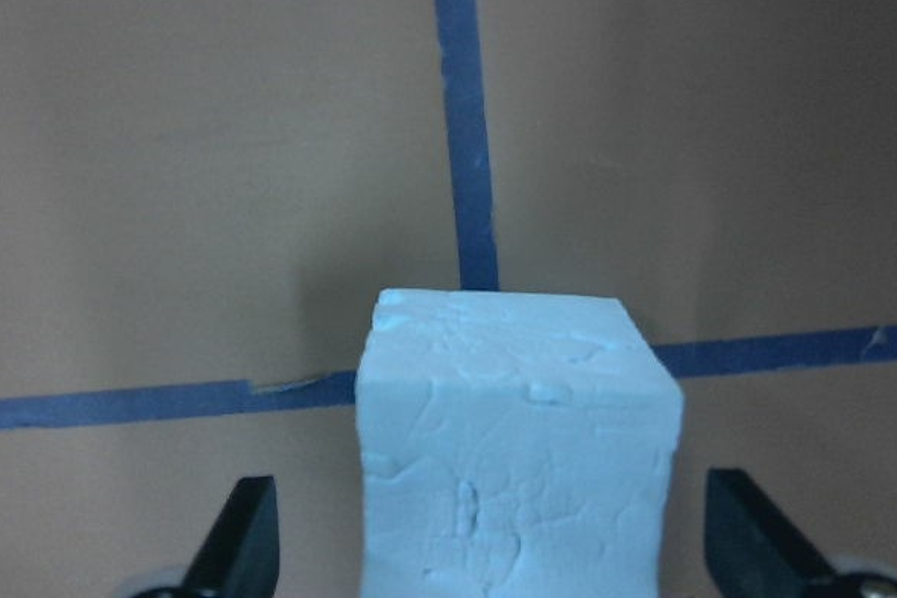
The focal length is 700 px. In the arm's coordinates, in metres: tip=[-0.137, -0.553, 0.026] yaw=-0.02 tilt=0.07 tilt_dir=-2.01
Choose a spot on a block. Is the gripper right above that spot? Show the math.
Block: at (521, 415)
Where the gripper would land: (486, 488)
Gap right in the picture: about 0.005 m
Gap up in the picture: about 0.031 m
Picture right, in the arm's axes = (cos(yaw), sin(yaw)) = (cos(-0.02), sin(-0.02)) = (1.000, -0.020)
Picture up, in the arm's axes = (-sin(yaw), cos(yaw)) = (0.020, 1.000)
Move = gap right * picture right + gap up * picture up = 0.005 * (1.000, -0.020) + 0.031 * (0.020, 1.000) = (0.006, 0.031) m
Target = tip + move = (-0.137, -0.553) + (0.006, 0.031) = (-0.131, -0.522) m
Length of the move = sqrt(0.006^2 + 0.031^2) = 0.032 m
Lined up (within 0.02 m)? 0.032 >= 0.02, so no
